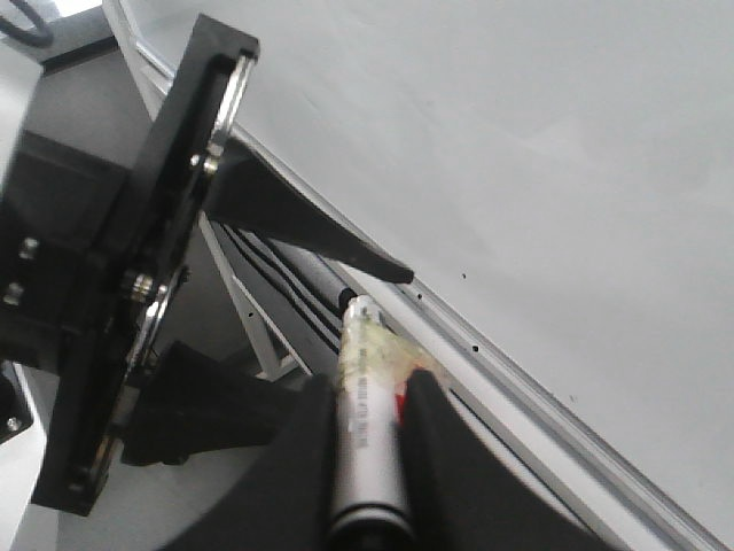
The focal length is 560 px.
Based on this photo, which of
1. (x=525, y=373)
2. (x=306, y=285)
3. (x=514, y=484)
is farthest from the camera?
(x=306, y=285)

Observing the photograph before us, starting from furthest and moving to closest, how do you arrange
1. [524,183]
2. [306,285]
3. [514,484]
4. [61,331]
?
[306,285] → [524,183] → [61,331] → [514,484]

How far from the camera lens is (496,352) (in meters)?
0.291

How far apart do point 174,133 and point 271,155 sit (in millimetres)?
285

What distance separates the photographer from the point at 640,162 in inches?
6.67

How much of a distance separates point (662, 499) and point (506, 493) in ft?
0.664

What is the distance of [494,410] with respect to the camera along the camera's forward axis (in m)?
0.324

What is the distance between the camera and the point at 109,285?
6.43 inches

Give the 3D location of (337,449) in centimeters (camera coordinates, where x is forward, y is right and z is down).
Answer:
(9.4, -0.6, 3.1)

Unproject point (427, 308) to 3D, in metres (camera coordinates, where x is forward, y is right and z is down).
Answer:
(0.331, 0.033, 0.026)

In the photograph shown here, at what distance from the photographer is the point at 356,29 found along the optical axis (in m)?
0.256

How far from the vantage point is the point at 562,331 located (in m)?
0.236

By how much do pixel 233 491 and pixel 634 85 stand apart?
0.491ft

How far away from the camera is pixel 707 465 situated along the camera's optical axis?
203 mm

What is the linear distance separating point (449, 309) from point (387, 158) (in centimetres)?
9.0

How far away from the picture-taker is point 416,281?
333 millimetres

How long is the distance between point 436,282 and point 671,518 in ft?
0.493

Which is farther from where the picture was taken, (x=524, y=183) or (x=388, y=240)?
(x=388, y=240)

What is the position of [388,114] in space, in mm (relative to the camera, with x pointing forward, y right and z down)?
(267, 8, -71)

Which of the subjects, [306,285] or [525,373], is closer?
[525,373]

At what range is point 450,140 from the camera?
237 mm

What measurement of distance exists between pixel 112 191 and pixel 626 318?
0.573ft
